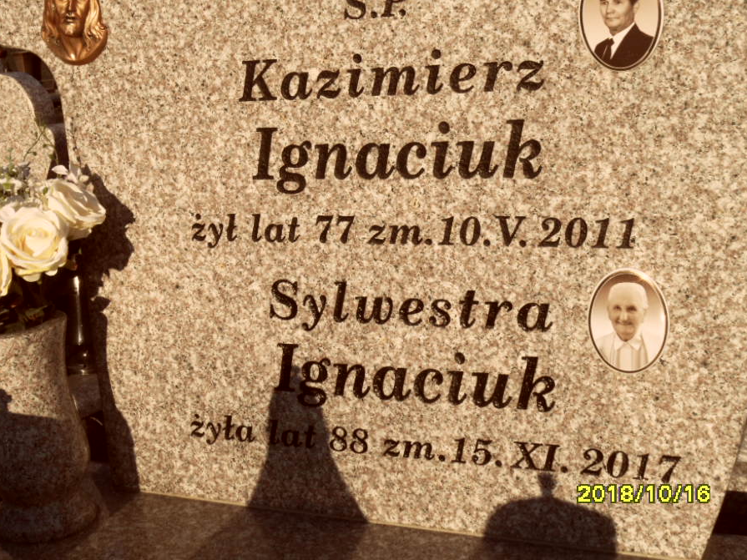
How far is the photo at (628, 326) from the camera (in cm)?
138.3
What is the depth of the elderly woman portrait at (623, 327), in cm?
138.3
